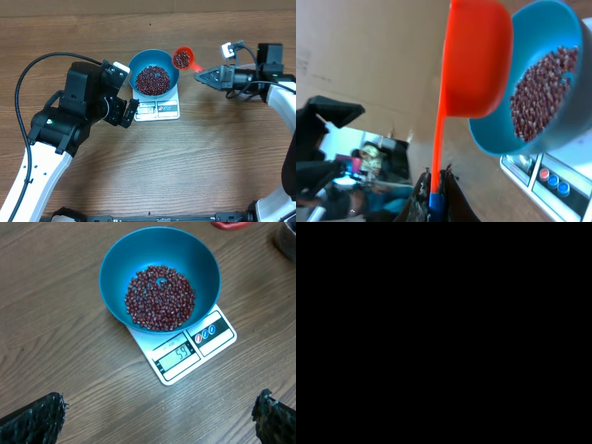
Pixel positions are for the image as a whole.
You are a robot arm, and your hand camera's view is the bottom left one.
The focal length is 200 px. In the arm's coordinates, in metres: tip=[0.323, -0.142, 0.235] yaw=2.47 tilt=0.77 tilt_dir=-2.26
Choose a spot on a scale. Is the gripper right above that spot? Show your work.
Scale: at (214, 348)
Going straight down, the gripper lands at: (157, 400)
Gap right in the picture ≈ 0.094 m
Gap up in the picture ≈ 0.085 m
Picture right, in the arm's axes = (cos(yaw), sin(yaw)) = (cos(2.47), sin(2.47)) = (-0.783, 0.622)
Picture up, in the arm's axes = (-sin(yaw), cos(yaw)) = (-0.622, -0.783)
Move = gap right × picture right + gap up × picture up = 0.094 × (-0.783, 0.622) + 0.085 × (-0.622, -0.783) = (-0.126, -0.008) m
Target = tip + move = (0.323, -0.142) + (-0.126, -0.008) = (0.197, -0.150) m
Length of the move = √((-0.126)² + (-0.008)²) = 0.126 m
Lined up (within 0.02 m)? 0.126 ≥ 0.02, so no
